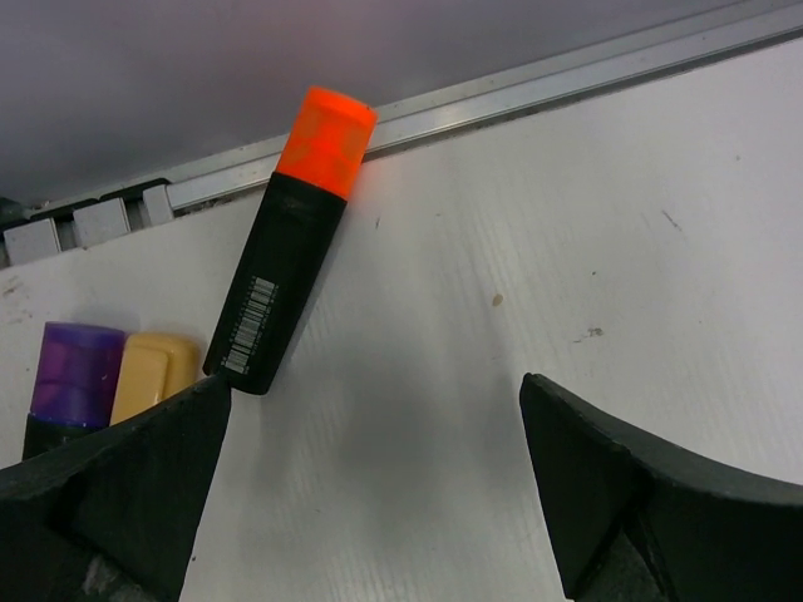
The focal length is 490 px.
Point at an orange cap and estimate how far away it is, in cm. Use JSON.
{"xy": [328, 143], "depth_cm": 16.3}
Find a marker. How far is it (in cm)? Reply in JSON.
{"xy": [314, 178], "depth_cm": 16.2}
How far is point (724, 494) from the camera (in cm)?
6.4
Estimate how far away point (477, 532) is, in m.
0.17
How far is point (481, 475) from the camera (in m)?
0.17
